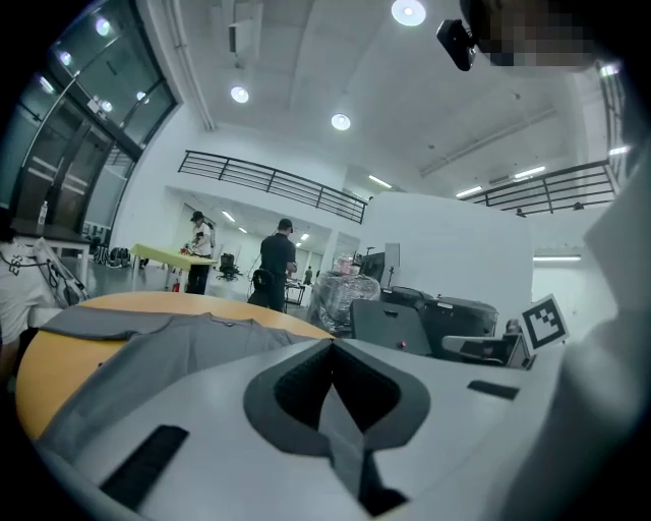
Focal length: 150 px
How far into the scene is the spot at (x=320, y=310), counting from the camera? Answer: about 1.33 m
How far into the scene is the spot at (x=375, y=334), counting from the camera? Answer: about 0.72 m
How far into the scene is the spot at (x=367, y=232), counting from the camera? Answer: about 4.26 m
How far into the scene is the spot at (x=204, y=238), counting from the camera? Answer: about 2.44 m
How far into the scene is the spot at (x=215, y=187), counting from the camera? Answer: about 3.49 m
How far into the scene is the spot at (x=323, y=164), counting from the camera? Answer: about 4.59 m
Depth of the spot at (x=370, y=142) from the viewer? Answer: about 4.61 m
